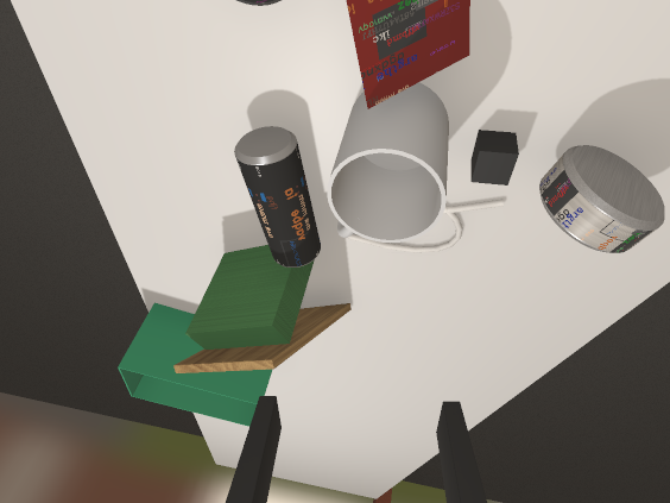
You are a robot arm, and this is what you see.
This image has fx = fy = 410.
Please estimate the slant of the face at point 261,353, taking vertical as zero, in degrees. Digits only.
38
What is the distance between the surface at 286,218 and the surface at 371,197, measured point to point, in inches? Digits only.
3.3
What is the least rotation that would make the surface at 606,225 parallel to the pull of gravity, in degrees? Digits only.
76
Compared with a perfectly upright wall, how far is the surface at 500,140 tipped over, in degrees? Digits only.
0
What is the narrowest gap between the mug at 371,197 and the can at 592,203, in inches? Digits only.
3.0
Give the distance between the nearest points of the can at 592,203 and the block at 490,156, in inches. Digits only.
0.9
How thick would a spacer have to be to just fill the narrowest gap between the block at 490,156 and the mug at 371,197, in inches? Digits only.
0.9
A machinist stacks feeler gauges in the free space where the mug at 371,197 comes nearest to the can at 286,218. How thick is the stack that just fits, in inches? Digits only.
1.4
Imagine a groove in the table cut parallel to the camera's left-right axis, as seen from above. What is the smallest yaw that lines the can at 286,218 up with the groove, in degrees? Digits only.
82
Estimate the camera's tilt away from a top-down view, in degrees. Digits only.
49
